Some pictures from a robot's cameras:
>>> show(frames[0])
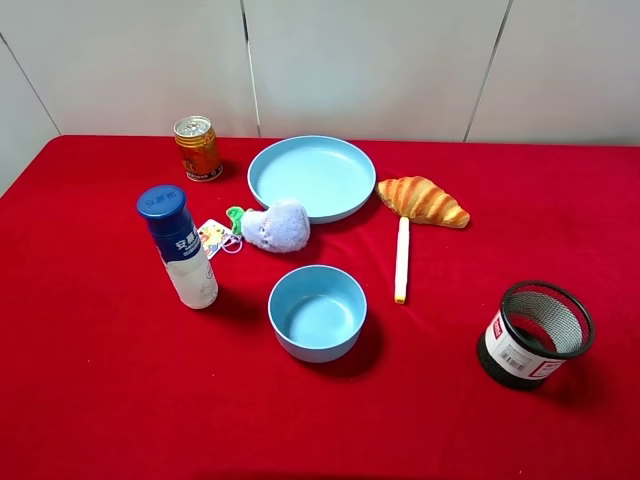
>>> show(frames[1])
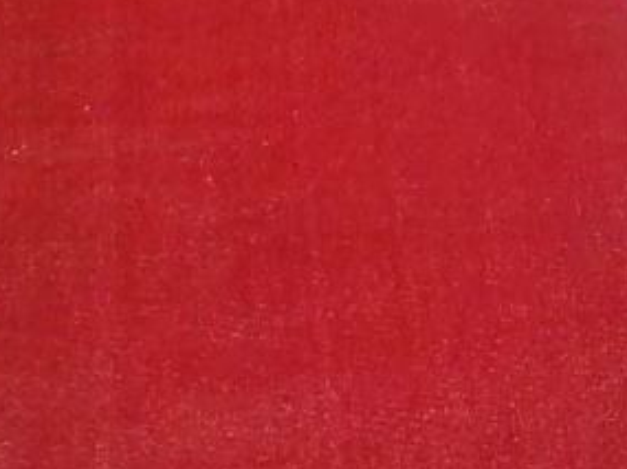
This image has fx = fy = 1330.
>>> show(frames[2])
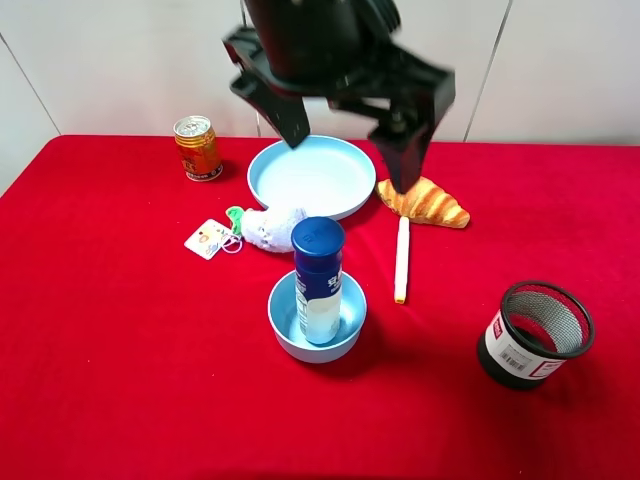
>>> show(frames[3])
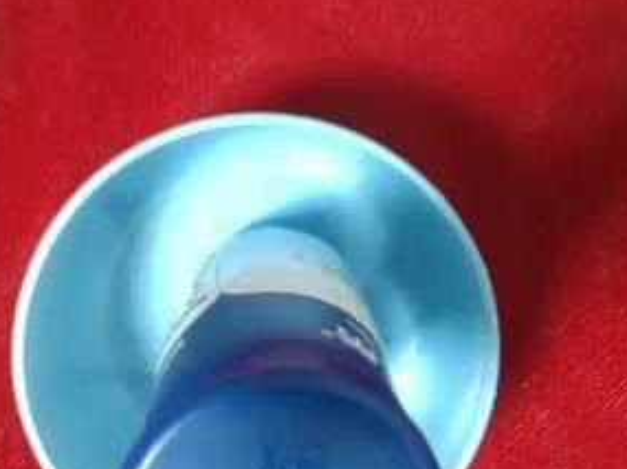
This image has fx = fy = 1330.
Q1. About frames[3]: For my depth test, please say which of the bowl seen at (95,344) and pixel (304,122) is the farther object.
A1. bowl seen at (95,344)

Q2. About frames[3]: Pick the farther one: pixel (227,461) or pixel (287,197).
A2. pixel (287,197)

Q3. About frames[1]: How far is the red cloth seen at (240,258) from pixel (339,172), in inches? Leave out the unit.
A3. 1.7

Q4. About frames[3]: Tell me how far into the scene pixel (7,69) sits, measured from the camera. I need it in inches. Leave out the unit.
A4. 14.2

